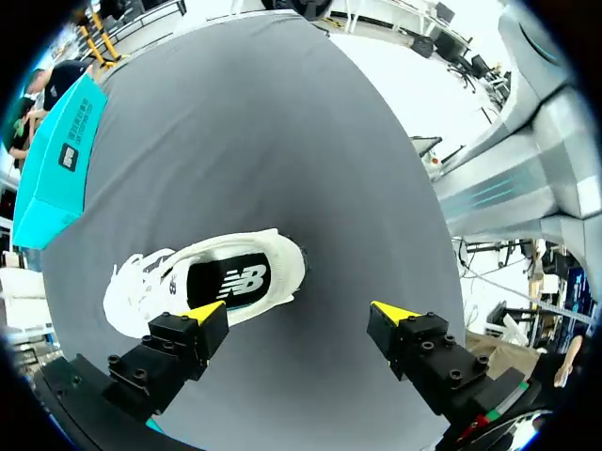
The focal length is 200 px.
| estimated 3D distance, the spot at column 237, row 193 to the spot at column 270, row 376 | 25.6 centimetres |
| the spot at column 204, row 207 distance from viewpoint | 24.4 centimetres |
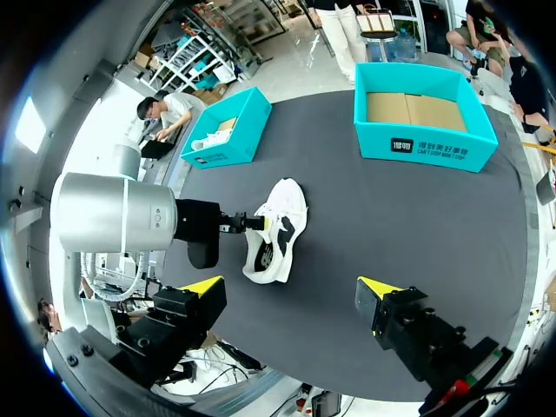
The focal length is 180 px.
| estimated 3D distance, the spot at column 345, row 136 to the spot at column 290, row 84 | 212.6 centimetres |
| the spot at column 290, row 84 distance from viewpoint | 201.0 centimetres |
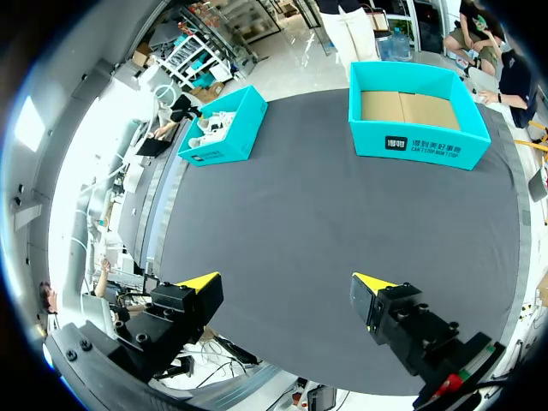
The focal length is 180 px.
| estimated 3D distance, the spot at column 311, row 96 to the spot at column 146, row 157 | 195.6 centimetres |
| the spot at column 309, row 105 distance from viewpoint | 60.5 centimetres |
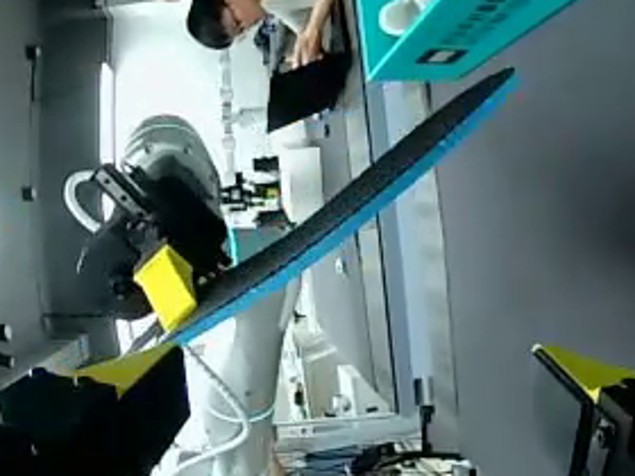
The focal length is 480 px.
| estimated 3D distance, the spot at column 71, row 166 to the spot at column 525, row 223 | 486.9 centimetres |
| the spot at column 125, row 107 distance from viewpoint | 454.2 centimetres |
